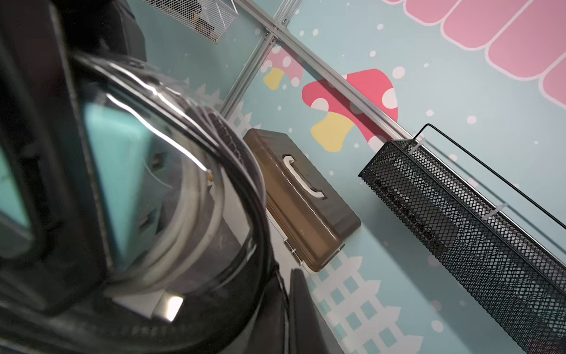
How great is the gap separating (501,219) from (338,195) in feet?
1.007

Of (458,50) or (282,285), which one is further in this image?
(458,50)

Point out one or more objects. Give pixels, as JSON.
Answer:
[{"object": "teal adapter", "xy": [111, 171]}]

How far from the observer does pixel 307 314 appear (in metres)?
0.075

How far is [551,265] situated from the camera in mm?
401

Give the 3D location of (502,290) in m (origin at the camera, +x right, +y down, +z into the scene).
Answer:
(0.306, 0.145, 0.348)

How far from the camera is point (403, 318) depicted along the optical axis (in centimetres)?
56.1

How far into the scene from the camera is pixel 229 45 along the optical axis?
72.0 centimetres

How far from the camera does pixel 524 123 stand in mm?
442

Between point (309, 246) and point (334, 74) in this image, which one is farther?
point (334, 74)

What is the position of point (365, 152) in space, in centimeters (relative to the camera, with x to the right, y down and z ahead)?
(21.0, -6.1, 60.6)

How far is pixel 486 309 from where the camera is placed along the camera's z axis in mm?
347

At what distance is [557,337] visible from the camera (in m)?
0.330

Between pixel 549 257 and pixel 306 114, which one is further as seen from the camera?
pixel 306 114

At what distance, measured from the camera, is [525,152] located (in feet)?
1.451

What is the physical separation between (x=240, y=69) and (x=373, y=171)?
598 mm

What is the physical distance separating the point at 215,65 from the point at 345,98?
1.382ft

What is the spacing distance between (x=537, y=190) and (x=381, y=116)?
299 millimetres
